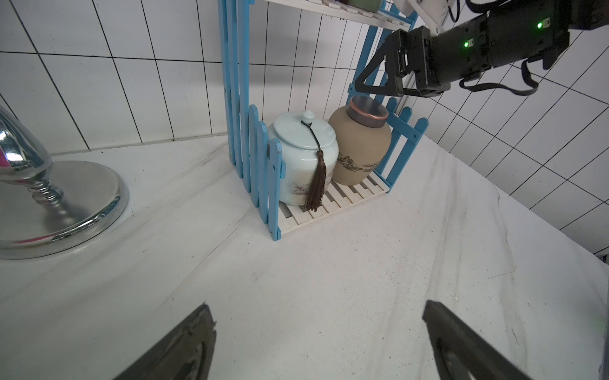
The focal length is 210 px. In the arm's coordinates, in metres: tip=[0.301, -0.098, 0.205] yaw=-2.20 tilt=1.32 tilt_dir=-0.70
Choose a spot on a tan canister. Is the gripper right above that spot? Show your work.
Tan canister: at (361, 148)
Where the gripper would land: below the picture
Gap right in the picture ≈ 0.100 m
Gap up in the picture ≈ 0.273 m
Picture right, in the arm's axes = (cos(yaw), sin(yaw)) = (cos(-2.20), sin(-2.20)) = (-0.589, -0.808)
Picture up, in the arm's axes = (-sin(yaw), cos(yaw)) = (0.808, -0.589)
Move = gap right · picture right + gap up · picture up = 0.100 · (-0.589, -0.808) + 0.273 · (0.808, -0.589) = (0.162, -0.242) m
Target = tip + move = (0.301, -0.098) + (0.162, -0.242) = (0.463, -0.340) m
Length of the move = √(0.162² + (-0.242)²) = 0.291 m
Lined up (within 0.02 m)? 0.291 ≥ 0.02, so no
